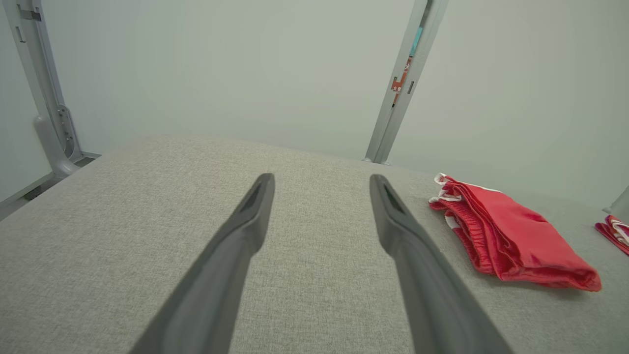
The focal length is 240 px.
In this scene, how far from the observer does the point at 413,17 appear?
0.603 metres

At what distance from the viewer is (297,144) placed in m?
0.783

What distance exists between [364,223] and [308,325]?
13.8 centimetres

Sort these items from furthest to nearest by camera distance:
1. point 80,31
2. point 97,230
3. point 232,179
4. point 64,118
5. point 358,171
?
point 64,118 > point 80,31 > point 358,171 > point 232,179 > point 97,230

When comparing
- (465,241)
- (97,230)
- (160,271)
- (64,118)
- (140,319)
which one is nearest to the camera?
(140,319)

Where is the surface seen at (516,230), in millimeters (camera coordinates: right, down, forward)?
(227, 70, 260)

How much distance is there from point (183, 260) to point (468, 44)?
792mm

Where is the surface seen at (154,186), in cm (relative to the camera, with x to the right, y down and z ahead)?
(-20.1, 2.3, 29.8)

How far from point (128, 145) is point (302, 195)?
31.4 cm

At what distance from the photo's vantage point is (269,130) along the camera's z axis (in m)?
0.764

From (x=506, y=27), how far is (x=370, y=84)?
0.375 metres

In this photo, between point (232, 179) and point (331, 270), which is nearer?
point (331, 270)

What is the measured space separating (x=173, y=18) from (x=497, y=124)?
0.983 meters

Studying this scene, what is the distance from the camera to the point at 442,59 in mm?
647

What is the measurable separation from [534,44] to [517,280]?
68.8 cm

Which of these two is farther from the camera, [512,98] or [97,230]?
[512,98]

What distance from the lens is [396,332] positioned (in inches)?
7.69

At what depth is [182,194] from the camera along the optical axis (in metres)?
0.293

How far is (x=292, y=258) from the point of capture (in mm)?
238

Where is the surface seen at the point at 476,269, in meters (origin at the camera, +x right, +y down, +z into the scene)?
(0.177, 0.110, 0.254)

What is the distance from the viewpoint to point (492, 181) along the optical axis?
2.707 feet

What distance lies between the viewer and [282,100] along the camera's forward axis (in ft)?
2.348

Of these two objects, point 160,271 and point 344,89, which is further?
point 344,89
